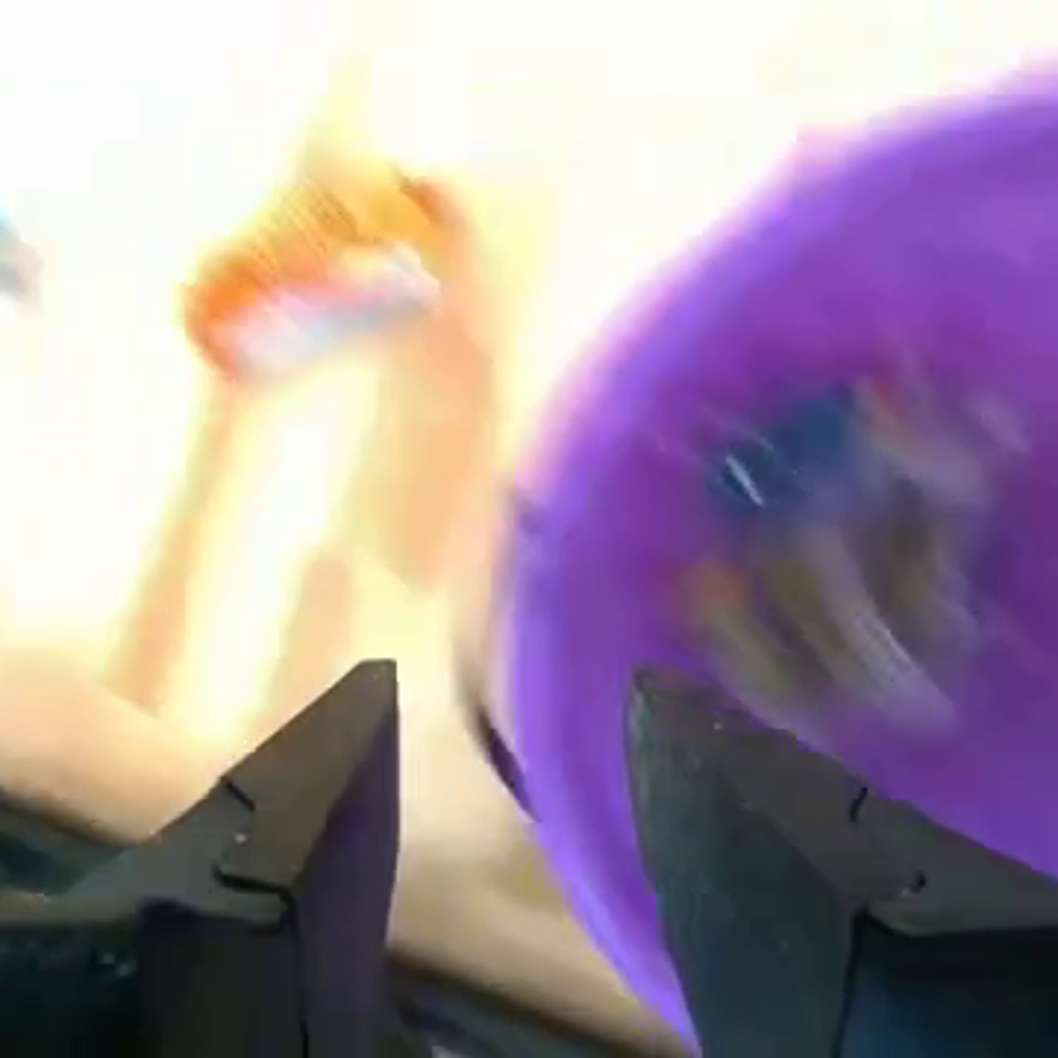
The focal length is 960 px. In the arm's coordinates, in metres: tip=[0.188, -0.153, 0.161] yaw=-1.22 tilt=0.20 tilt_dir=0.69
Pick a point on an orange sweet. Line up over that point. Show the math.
Orange sweet: pixel (318, 271)
Spot straight below the gripper: (512, 629)
Offset right in the image ≈ -0.051 m
Offset up in the image ≈ 0.068 m
Image right, in the arm's axes = (cos(yaw), sin(yaw)) = (cos(-1.22), sin(-1.22)) = (0.344, -0.939)
Image up, in the arm's axes = (-sin(yaw), cos(yaw)) = (0.939, 0.344)
Move = offset right × image right + offset up × image up = -0.051 × (0.344, -0.939) + 0.068 × (0.939, 0.344) = (0.046, 0.071) m
New position = tip + move = (0.188, -0.153) + (0.046, 0.071) = (0.234, -0.082) m
Distance to move = √(0.046² + 0.071²) = 0.085 m
Already lined up (within 0.02 m)? 0.085 ≥ 0.02, so no
